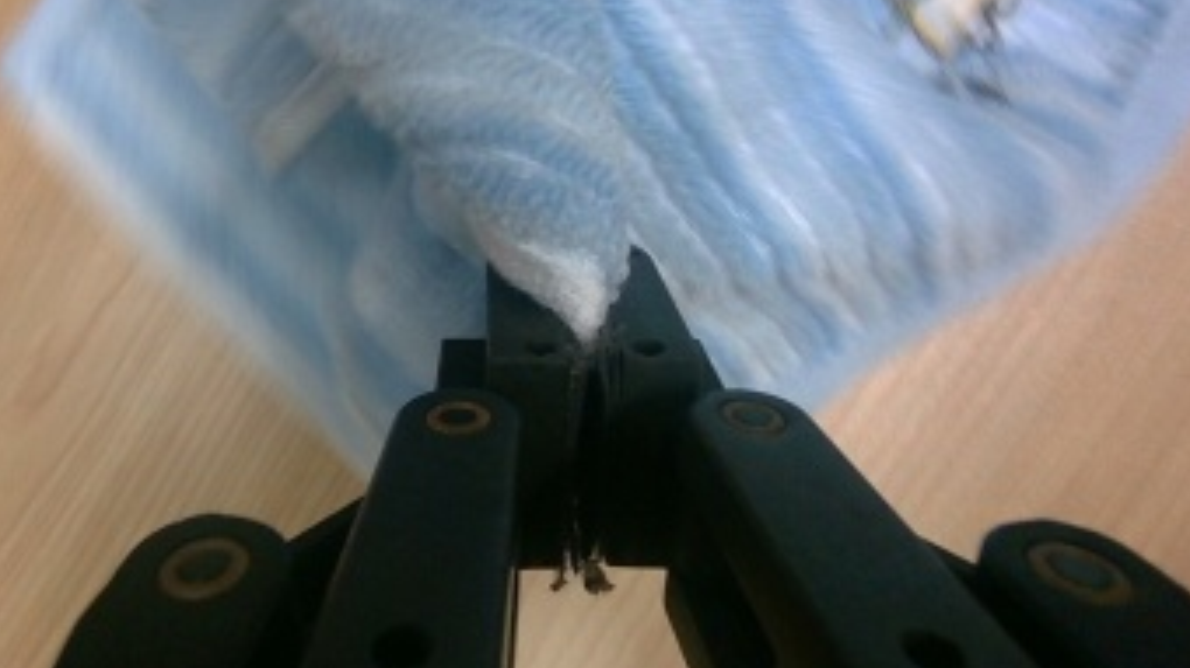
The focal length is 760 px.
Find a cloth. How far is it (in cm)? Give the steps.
Location: (831, 71)
Edges: (64, 160), (1160, 160)
Apparent size = 1160 - 64 = 1096 px
True size ≈ 22.7 cm
Depth = focal length · true size / apparent size = 760 · 22.7 / 1096 = 15.7 cm
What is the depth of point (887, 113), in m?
0.15
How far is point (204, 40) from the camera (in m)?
0.16
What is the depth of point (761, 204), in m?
0.15
